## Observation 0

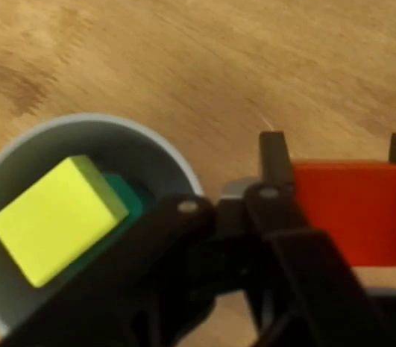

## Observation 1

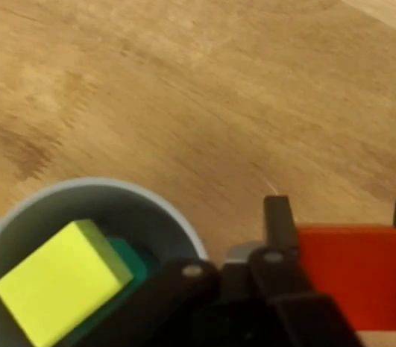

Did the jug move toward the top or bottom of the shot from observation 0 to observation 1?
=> bottom
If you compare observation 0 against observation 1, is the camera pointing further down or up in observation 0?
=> down
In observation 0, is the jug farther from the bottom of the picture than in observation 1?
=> yes
